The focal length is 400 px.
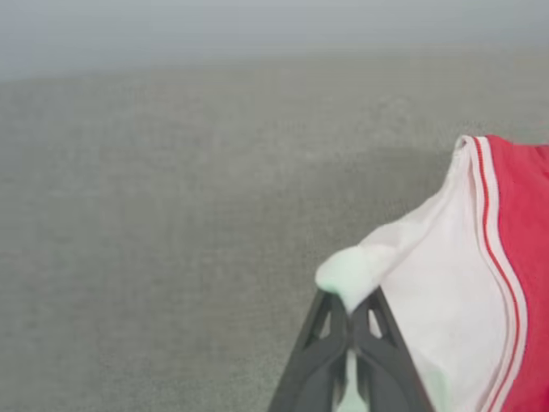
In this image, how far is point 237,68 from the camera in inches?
12.37

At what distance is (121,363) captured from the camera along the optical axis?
23.1 cm

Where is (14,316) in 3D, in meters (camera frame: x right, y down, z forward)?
(-0.144, 0.062, 0.249)

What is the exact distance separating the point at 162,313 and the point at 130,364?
3.0cm

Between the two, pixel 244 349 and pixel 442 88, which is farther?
pixel 442 88

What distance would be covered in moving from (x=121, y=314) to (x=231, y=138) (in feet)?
0.422

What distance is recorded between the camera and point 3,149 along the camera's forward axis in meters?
0.298

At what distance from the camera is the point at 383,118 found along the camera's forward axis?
285mm

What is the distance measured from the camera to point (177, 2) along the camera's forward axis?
383 mm

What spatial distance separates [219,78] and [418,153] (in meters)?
0.156

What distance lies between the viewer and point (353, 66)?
311 mm

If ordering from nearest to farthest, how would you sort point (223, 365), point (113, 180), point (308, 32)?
point (223, 365), point (113, 180), point (308, 32)

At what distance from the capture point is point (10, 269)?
0.856ft

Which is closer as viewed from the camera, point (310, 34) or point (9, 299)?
point (9, 299)

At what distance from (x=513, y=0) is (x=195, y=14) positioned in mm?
315

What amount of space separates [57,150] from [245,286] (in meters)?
0.159

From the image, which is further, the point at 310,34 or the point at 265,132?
the point at 310,34

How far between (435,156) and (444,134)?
0.021 meters

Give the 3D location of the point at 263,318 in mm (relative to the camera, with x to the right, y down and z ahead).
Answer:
(-6, 65, 231)

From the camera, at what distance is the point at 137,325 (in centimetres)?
23.8

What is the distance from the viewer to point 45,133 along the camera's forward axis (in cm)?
30.0

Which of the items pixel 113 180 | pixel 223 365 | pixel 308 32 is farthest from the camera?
pixel 308 32

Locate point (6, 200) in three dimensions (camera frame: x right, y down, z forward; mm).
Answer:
(-165, -3, 281)
